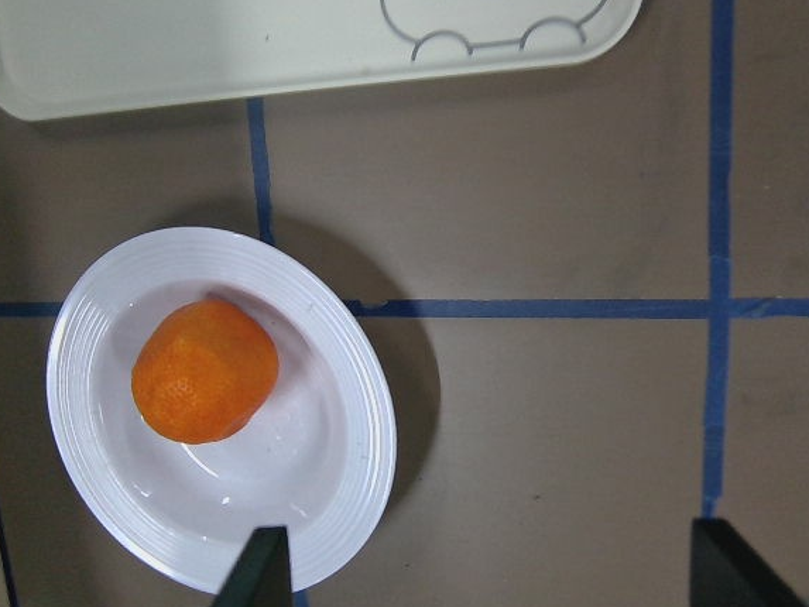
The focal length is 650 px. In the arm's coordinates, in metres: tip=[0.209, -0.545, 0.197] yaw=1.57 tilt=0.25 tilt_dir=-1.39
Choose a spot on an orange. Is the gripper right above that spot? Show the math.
Orange: pixel (205, 370)
Where the gripper would land: (550, 358)
Offset right in the picture ≈ -0.168 m
Offset up in the picture ≈ 0.001 m
Picture right, in the arm's axes = (cos(yaw), sin(yaw)) = (cos(1.57), sin(1.57)) = (0.001, 1.000)
Picture up, in the arm's axes = (-sin(yaw), cos(yaw)) = (-1.000, 0.001)
Move = offset right * picture right + offset up * picture up = -0.168 * (0.001, 1.000) + 0.001 * (-1.000, 0.001) = (-0.001, -0.168) m
New position = tip + move = (0.209, -0.545) + (-0.001, -0.168) = (0.208, -0.713) m
Length of the move = sqrt((-0.001)^2 + (-0.168)^2) = 0.168 m
Lined up (within 0.02 m)? 0.168 >= 0.02, so no
